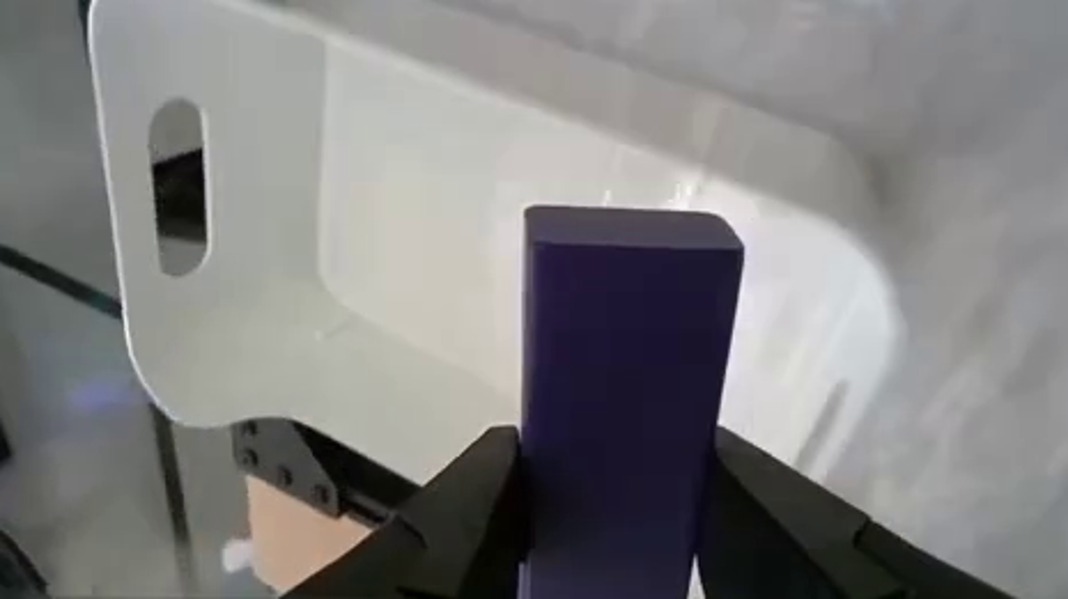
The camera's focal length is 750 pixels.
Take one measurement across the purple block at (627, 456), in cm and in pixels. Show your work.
Real size ≈ 2.4 cm
Endpoints: (523, 453), (709, 459)
Apparent size = √((709 - 523)² + (459 - 453)²) = 186 px
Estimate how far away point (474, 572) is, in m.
0.071
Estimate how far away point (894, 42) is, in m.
0.176
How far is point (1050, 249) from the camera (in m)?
0.180
